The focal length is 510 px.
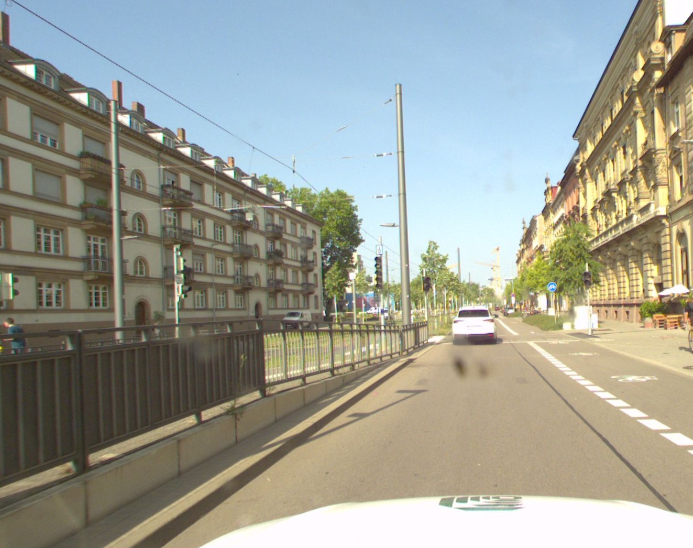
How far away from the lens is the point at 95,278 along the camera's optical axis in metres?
37.1

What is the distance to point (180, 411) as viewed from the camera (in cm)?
507

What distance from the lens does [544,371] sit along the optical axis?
10.6 meters

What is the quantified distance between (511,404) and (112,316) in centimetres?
3650

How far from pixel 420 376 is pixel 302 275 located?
206ft

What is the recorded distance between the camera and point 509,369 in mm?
11247

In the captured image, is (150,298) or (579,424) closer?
(579,424)

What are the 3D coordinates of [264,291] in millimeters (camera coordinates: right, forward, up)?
(-8472, 61767, -2050)

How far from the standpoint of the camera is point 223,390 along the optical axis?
5838 mm

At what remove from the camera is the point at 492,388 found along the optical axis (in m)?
8.72

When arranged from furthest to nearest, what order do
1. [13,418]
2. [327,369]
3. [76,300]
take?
1. [76,300]
2. [327,369]
3. [13,418]

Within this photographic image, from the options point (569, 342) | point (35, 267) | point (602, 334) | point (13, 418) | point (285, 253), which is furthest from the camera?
point (285, 253)

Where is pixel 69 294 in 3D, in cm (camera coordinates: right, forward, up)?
(-1604, 3611, -135)

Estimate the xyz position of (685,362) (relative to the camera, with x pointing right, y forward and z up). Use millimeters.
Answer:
(7878, 10287, -2016)

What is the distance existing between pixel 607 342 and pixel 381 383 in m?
11.5

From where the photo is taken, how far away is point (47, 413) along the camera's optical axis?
3.80 m

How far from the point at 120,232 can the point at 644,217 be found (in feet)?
113

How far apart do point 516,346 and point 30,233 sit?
28.6 meters

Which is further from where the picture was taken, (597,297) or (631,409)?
(597,297)

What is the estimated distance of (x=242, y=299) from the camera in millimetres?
56680

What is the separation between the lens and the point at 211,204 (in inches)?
2077

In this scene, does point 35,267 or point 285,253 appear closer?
point 35,267

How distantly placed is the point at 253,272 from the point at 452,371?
162 feet
